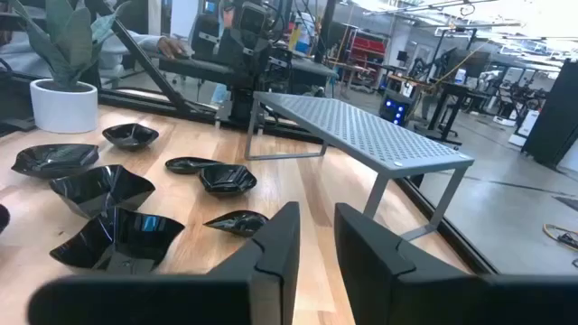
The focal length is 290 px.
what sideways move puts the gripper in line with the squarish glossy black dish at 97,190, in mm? 249 millimetres to the left
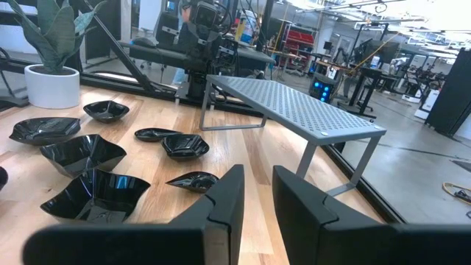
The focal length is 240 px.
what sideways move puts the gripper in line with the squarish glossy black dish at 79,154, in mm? 249 millimetres to the left
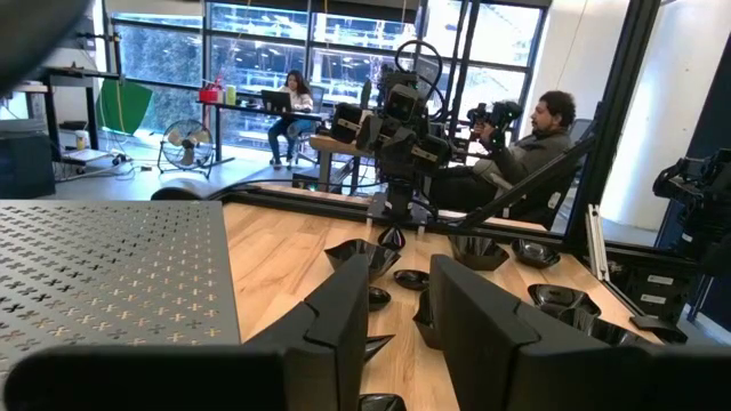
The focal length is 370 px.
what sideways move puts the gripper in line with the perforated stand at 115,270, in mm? 162 millimetres to the left
